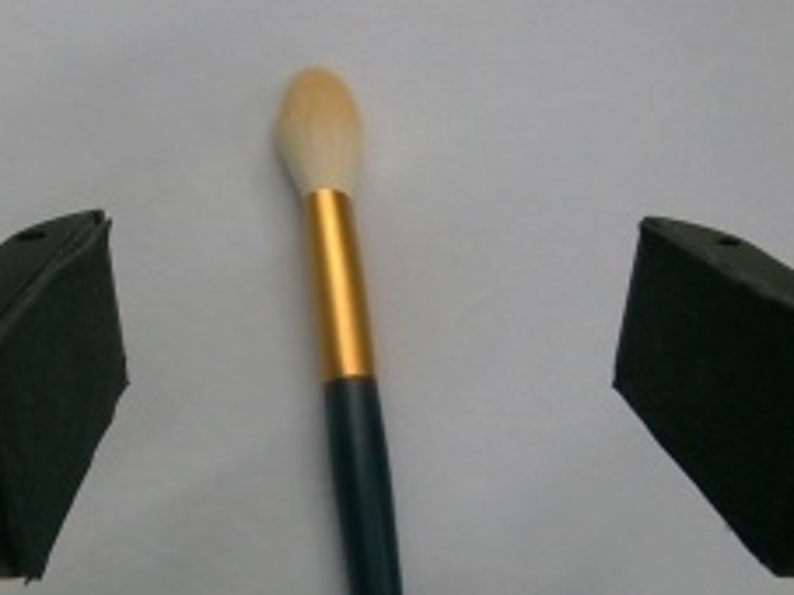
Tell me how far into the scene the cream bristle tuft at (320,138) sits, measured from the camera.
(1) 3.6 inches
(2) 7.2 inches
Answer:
2
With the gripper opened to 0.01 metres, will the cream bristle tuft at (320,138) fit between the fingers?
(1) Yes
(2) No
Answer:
2
